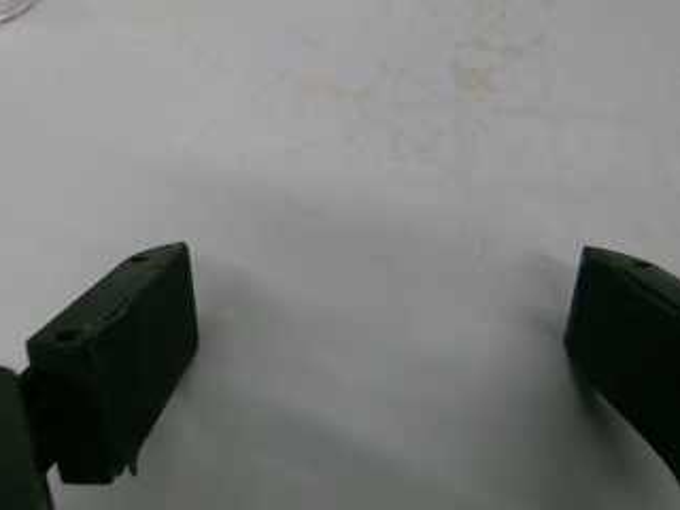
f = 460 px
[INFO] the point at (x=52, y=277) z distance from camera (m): 0.108
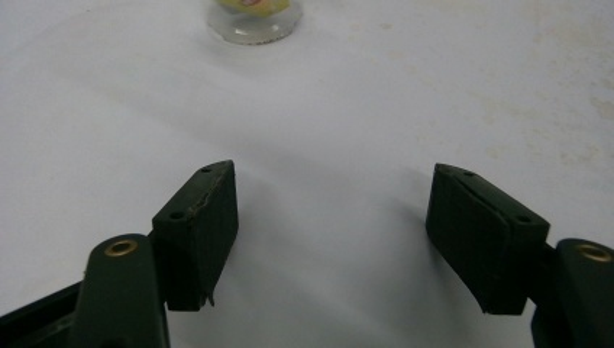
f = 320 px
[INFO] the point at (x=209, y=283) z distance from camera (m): 0.070
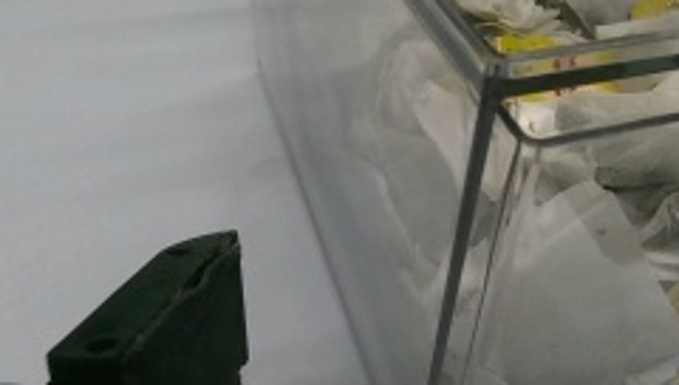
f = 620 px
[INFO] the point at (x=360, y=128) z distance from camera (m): 0.103
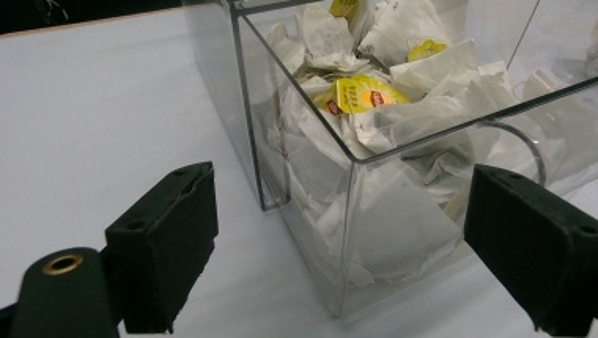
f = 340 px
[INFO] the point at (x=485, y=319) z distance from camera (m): 0.149
